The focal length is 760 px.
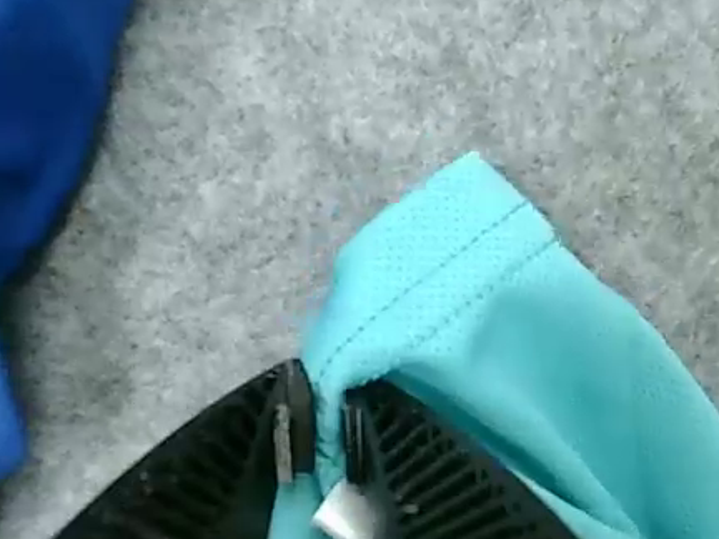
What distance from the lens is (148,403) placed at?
5.54 inches

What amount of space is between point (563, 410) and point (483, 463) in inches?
1.46

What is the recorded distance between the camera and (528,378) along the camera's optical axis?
13.2cm

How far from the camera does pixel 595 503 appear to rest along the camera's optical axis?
137mm

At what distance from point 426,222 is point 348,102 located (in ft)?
0.097

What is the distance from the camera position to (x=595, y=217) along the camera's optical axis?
0.478 ft

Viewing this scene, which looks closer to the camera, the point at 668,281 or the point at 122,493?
the point at 122,493

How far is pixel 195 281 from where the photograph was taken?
5.52 inches

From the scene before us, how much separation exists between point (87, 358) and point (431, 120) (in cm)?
7.8

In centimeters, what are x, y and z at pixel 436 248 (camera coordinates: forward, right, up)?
(12.8, 1.3, 0.4)

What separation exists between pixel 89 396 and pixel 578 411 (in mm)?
89

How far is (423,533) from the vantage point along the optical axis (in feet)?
0.299

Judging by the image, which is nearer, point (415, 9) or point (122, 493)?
point (122, 493)

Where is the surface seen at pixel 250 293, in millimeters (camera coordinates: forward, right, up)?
(141, -20, -5)

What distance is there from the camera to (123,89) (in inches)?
5.40

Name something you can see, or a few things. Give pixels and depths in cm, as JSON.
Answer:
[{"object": "turquoise shirt", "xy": [505, 355], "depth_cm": 13.0}]

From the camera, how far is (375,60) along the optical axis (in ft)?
0.463
